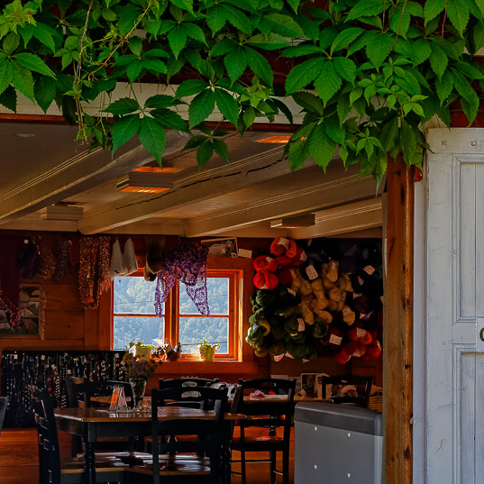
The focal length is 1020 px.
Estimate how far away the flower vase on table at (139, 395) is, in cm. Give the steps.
Edge pixels: (138, 377), (138, 409)
Real span ≈ 23.8 cm
Apparent span = 409 - 377 = 32 px
Depth = focal length * real span / apparent span = 1020 * 23.8 / 32 = 758.6 cm
